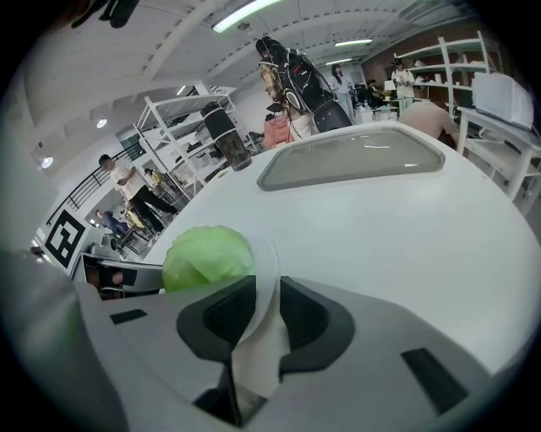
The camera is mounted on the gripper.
Operator: Is the separation between the spot at (307, 184) and the camera under 38 cm?
Robot: Yes.
Operator: The spot at (307, 184) and the spot at (202, 271): distance?
Robot: 19.1 cm.
Operator: the depth at the spot at (191, 111)?
Robot: 201.5 cm.
Operator: From the camera's point of view, is the spot at (202, 271) or the spot at (372, 164) farther away?
Robot: The spot at (372, 164).
Operator: Range to the spot at (290, 147)?
Robot: 40.0 cm.
